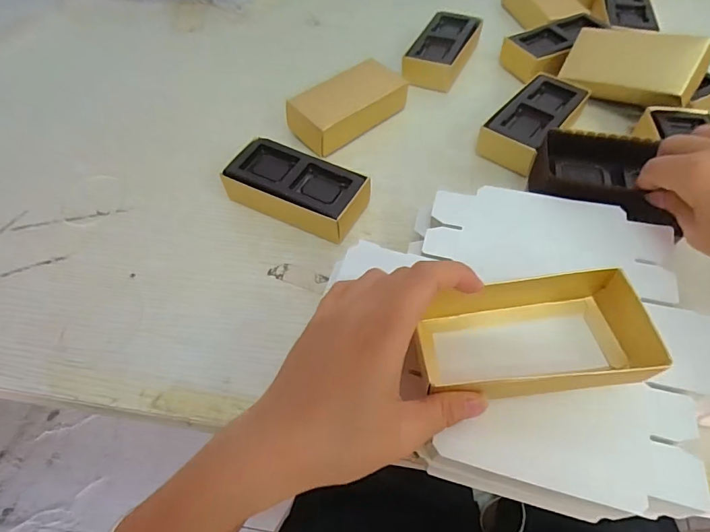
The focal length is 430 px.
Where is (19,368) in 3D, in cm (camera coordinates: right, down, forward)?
(-23.5, 7.2, 30.3)

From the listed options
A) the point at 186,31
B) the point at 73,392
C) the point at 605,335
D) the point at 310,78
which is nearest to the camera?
the point at 605,335

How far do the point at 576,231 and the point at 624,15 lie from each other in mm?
371

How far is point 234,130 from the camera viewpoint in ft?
1.387

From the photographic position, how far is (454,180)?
15.63 inches

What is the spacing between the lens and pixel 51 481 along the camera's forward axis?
2.962ft

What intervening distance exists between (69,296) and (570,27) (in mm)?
561

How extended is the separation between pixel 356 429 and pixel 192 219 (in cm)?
25.7

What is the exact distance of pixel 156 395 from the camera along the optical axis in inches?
11.11

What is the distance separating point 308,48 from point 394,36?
0.114m

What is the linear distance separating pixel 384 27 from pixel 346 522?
0.572 metres

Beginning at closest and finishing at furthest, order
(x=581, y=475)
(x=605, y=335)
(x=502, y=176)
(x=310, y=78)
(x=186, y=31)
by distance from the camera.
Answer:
(x=581, y=475) → (x=605, y=335) → (x=502, y=176) → (x=310, y=78) → (x=186, y=31)

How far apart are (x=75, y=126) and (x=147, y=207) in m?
0.146

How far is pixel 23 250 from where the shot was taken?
0.359m

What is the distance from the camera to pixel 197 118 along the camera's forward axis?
1.407 ft

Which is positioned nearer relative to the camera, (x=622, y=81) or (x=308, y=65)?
(x=622, y=81)

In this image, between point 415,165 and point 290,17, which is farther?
point 290,17

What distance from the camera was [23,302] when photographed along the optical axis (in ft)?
1.095

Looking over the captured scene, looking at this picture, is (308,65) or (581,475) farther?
(308,65)

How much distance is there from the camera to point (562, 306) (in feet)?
0.852

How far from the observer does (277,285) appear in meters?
0.333

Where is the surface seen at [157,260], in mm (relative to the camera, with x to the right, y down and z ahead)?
(-159, -4, 348)

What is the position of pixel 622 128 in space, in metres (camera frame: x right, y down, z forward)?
(0.263, -0.136, 0.426)
